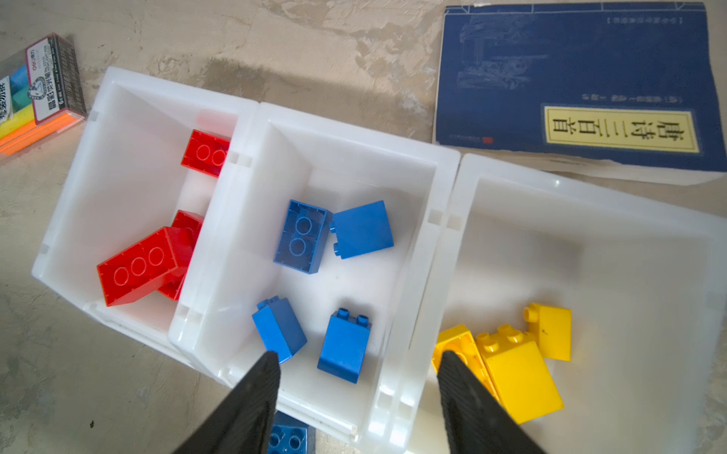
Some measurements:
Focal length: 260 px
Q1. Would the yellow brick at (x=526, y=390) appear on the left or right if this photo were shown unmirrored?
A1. Right.

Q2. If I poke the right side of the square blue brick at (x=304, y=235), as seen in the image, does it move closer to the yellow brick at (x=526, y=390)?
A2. No.

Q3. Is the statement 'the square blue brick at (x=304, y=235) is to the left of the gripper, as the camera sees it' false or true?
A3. True.

